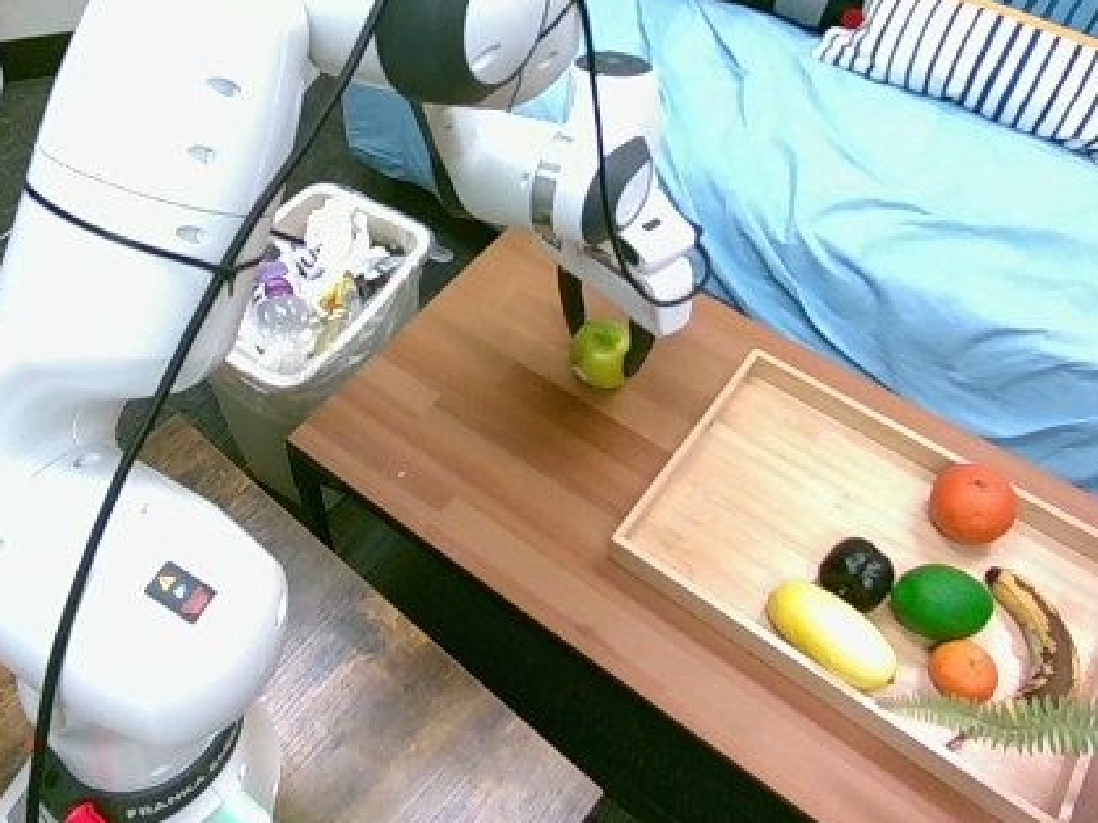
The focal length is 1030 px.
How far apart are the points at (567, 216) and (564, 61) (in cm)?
21.0
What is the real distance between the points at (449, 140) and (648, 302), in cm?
27.3
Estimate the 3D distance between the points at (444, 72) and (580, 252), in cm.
58.6
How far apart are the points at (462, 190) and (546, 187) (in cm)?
7.7
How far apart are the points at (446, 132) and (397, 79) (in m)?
0.322
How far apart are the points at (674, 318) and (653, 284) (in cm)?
4.8
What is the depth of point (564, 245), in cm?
105.8
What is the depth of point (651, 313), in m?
0.971
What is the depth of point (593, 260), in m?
1.023
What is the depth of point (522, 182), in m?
0.855
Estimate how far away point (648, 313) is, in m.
0.976
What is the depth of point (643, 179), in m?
0.869
